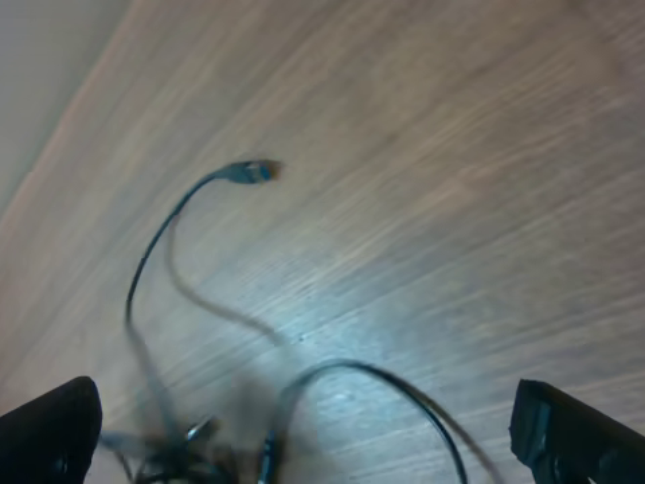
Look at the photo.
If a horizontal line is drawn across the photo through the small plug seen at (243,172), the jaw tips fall below it.
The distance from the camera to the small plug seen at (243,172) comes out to 308 millimetres.
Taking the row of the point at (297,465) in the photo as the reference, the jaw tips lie above it.
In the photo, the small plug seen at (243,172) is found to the left of the gripper.
